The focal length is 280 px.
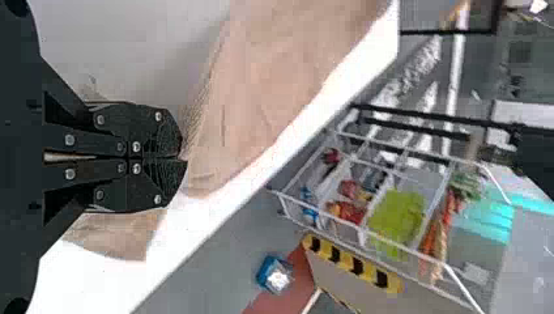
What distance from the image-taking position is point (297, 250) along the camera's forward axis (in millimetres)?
2391

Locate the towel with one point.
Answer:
(261, 84)

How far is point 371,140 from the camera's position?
1.971 meters

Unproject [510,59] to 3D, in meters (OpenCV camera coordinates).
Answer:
(7.304, -3.070, 8.968)

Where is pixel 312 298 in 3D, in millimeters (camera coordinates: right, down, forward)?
(314, 1423, 2809)

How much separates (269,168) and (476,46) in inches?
281.65

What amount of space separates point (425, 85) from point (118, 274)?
4.336 metres

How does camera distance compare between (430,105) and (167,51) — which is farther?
(430,105)

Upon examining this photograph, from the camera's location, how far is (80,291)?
0.362 m

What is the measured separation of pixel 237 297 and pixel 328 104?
1.693 metres

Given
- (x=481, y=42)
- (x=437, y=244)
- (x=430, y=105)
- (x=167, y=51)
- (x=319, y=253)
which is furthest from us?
(x=481, y=42)

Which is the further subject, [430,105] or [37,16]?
[430,105]

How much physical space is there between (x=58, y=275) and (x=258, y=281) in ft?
6.010

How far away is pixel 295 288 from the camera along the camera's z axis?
2.522m

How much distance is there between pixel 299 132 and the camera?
2.079ft

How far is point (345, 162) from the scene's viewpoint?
2.261m

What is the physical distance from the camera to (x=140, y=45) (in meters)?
0.346

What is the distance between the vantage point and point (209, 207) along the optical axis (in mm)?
490
